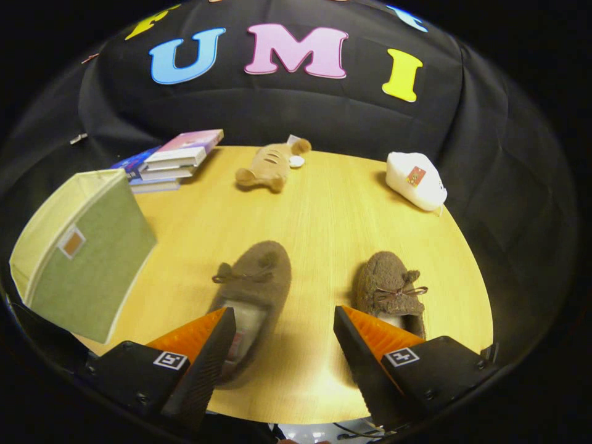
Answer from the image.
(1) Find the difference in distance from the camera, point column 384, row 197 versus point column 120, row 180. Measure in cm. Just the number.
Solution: 28
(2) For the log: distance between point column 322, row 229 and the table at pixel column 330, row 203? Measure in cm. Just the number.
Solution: 9
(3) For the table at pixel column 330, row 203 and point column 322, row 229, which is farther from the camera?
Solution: table at pixel column 330, row 203
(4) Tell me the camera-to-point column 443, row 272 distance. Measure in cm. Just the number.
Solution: 30
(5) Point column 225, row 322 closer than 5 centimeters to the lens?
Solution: No.
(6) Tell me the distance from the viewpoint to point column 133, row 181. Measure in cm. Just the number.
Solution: 42
